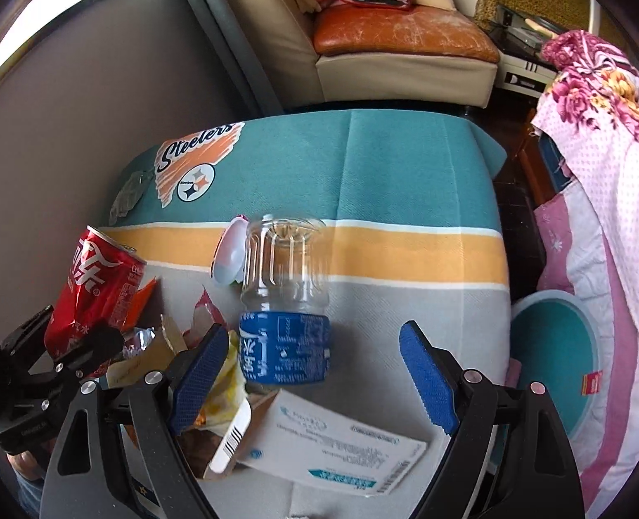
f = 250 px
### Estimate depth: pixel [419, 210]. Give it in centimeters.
22.1 cm.

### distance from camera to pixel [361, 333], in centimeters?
19.6 cm.

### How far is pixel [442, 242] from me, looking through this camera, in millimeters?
206 mm.

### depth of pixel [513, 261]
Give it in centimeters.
63.9 cm.

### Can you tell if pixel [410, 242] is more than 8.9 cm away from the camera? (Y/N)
Y.

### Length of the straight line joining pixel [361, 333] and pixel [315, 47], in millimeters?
848 mm.

